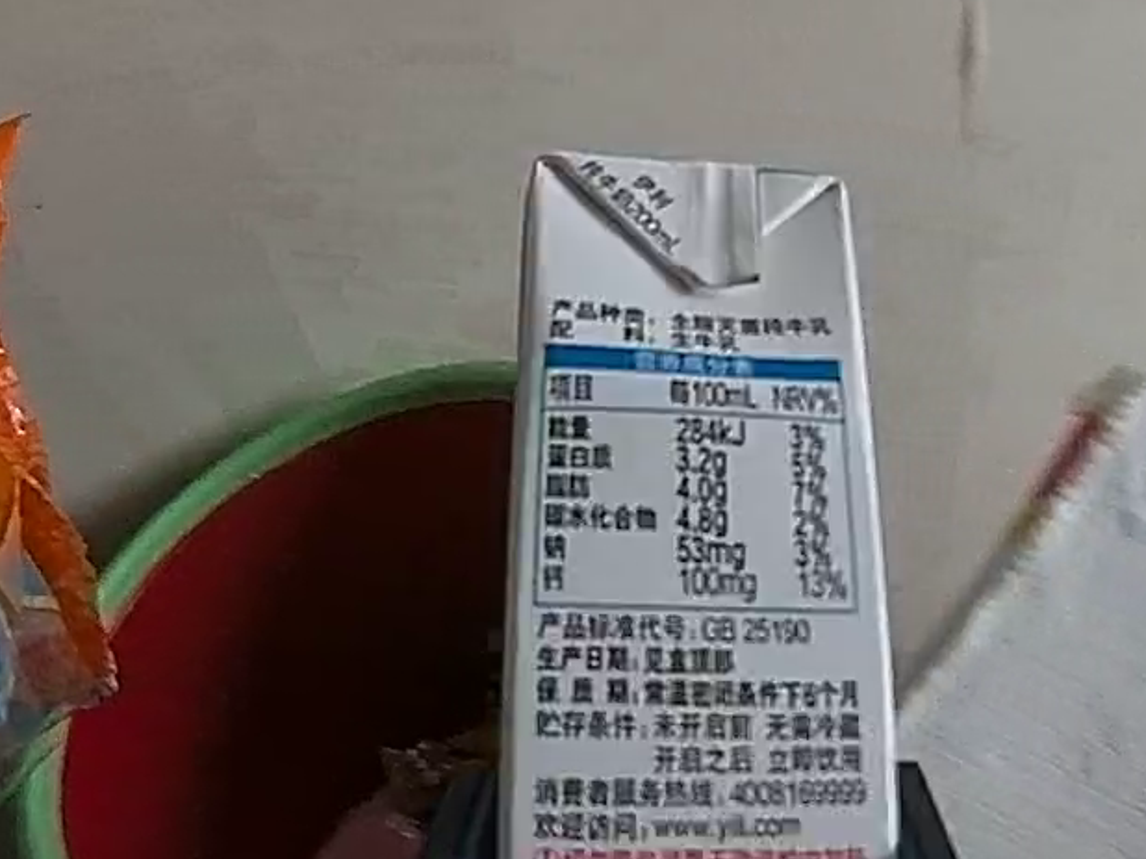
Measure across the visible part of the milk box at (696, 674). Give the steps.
Real size ≈ 3.7 cm
Edge pixels: (505, 674), (889, 674)
Size in pixels = 889 − 505 = 384 px
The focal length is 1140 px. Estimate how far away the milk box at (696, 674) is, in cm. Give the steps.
Distance = focal length × real size ÷ size in pixels = 1140 × 3.7 ÷ 384 = 11.0 cm
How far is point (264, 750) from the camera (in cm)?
43.6
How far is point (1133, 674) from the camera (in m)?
0.32
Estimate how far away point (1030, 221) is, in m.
0.46
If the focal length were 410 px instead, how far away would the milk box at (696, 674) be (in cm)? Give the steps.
Distance = focal length × real size ÷ size in pixels = 410 × 3.7 ÷ 384 = 4.0 cm
